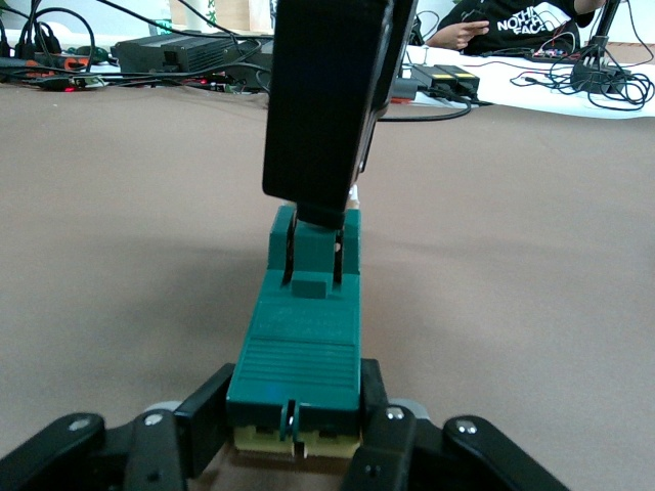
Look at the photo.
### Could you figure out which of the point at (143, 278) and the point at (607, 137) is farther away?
The point at (607, 137).

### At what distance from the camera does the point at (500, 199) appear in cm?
31.5 centimeters.

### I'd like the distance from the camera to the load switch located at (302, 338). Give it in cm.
14.4 centimeters.

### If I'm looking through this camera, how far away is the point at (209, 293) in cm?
20.8 centimeters.

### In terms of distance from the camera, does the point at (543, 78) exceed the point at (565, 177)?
Yes.

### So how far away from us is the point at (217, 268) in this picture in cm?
22.6 centimeters.

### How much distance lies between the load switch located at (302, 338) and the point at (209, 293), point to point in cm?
8.4 centimeters.

